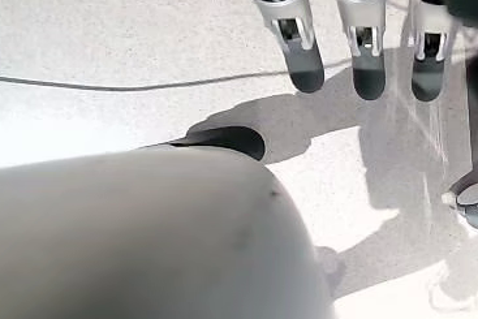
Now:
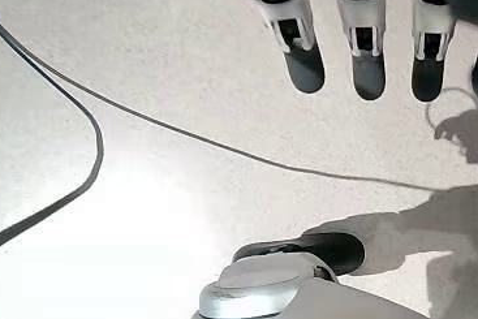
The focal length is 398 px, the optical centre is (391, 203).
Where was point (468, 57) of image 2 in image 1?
out of view
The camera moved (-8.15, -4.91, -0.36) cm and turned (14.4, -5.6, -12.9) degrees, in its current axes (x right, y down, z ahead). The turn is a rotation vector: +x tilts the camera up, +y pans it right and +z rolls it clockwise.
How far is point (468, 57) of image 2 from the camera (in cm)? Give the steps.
In image 1: out of view, so can't triangulate
Depth by eye ≈ 72.9 cm
